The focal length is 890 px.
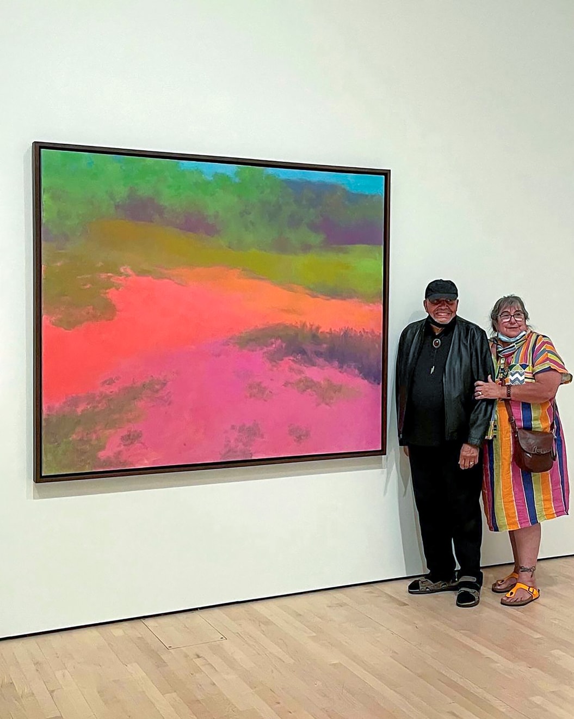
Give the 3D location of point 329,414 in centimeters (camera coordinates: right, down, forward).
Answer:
(19, 25, 400)

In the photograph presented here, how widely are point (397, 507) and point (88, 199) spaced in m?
2.00

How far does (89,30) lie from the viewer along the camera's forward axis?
3.48 metres

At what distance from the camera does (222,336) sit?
3.75 meters

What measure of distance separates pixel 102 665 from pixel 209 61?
2399 millimetres

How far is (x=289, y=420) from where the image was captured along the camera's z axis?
3.91 m

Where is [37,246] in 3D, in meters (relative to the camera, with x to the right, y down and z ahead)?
(-0.95, -0.43, 3.39)

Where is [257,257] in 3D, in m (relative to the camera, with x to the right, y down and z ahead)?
(-0.13, -0.43, 3.80)

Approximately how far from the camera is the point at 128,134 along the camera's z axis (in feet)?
11.7

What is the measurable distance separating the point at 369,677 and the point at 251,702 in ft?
1.47

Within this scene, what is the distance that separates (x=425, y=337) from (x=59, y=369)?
5.27 feet

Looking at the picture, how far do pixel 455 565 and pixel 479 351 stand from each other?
100 centimetres

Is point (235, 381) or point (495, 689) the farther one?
point (235, 381)

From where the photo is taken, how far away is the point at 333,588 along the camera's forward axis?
4.08 meters

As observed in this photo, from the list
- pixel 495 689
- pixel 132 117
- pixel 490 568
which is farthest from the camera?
pixel 490 568

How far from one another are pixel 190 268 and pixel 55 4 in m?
1.12

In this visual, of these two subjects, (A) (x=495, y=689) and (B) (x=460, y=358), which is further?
(B) (x=460, y=358)

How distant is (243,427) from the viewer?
381cm

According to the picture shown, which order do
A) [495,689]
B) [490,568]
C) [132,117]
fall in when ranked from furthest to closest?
[490,568] > [132,117] > [495,689]

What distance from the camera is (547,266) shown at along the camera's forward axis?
451 cm

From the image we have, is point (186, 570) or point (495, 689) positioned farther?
point (186, 570)

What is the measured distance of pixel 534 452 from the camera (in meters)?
3.88

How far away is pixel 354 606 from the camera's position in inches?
151
